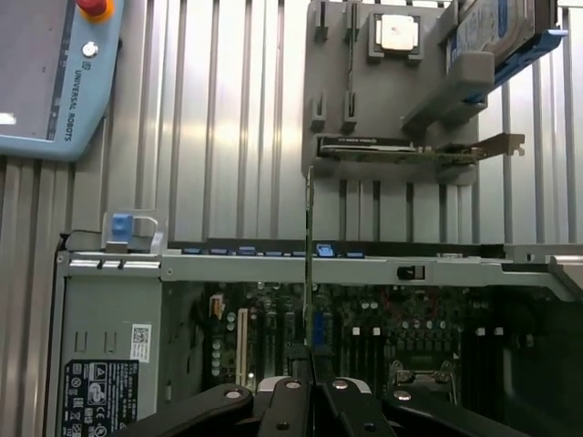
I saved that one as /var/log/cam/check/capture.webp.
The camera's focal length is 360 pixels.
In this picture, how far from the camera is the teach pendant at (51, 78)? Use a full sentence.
In this image, the depth of the teach pendant at (51, 78) is roughly 39.2 cm.
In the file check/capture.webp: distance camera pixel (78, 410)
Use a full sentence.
In camera coordinates, pixel (78, 410) has a depth of 23.9 cm.
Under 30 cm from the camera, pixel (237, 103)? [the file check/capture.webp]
no
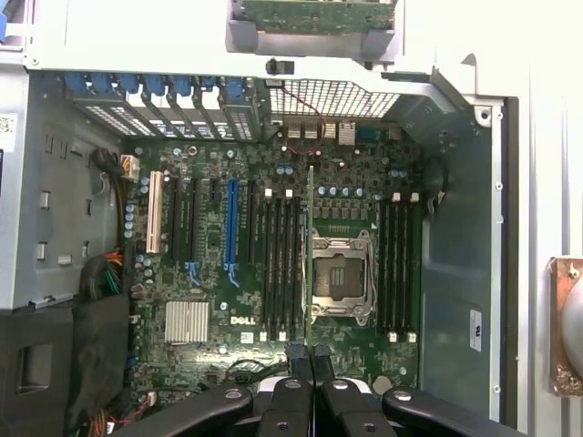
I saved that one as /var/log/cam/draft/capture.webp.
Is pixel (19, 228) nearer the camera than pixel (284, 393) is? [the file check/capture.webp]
no
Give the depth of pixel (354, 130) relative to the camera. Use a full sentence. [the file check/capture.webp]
The camera sees pixel (354, 130) at a depth of 41.9 cm.
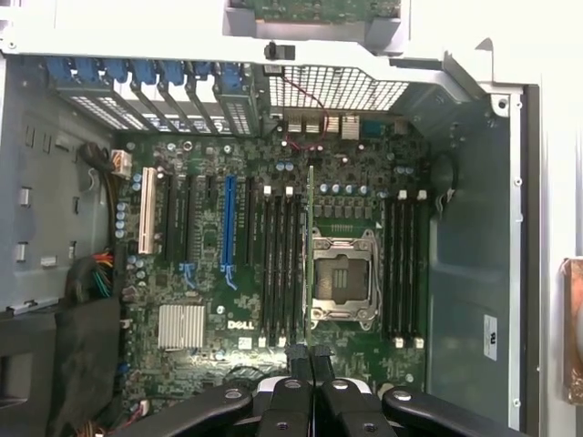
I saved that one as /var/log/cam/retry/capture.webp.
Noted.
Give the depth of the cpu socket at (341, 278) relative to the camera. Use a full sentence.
Measured from the camera, the cpu socket at (341, 278) is 36.5 cm away.
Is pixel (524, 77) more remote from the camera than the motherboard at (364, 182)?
no
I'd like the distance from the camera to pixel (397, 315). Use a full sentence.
The estimated depth of pixel (397, 315) from the camera is 36.5 cm.
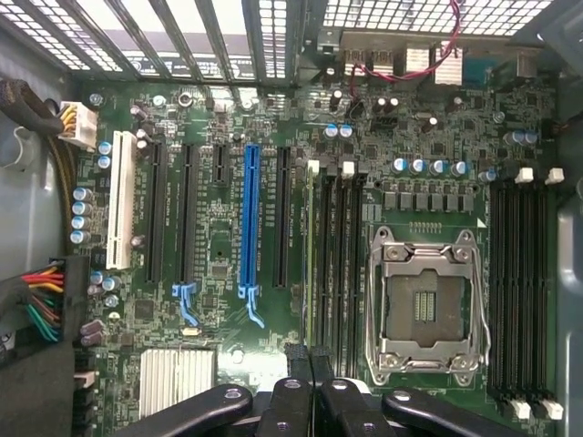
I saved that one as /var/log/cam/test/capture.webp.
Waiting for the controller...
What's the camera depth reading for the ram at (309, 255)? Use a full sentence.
From where the picture was taken, the ram at (309, 255) is about 23.2 cm away.
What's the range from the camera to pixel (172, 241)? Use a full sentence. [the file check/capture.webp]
The z-distance from the camera to pixel (172, 241) is 40.9 cm.
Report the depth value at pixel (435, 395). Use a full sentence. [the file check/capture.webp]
From where the picture was taken, pixel (435, 395) is about 38.4 cm away.
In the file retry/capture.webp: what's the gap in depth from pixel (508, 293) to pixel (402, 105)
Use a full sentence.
Depth-wise, pixel (402, 105) exceeds pixel (508, 293) by 8.9 cm.
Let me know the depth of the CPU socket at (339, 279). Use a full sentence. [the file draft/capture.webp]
In camera coordinates, the CPU socket at (339, 279) has a depth of 38.5 cm.
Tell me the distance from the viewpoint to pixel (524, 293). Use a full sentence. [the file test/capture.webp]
Pixel (524, 293) sits 23.5 cm from the camera.
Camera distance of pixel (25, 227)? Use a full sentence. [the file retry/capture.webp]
The distance between the lens and pixel (25, 227) is 24.7 cm.
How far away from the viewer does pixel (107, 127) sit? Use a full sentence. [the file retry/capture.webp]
Relative to the camera, pixel (107, 127) sits at a depth of 34.9 cm.
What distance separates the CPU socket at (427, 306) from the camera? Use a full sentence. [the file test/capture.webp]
The camera's distance to the CPU socket at (427, 306) comes out to 23.4 cm.
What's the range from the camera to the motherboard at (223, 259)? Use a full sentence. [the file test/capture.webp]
The distance between the lens and the motherboard at (223, 259) is 23.4 cm.
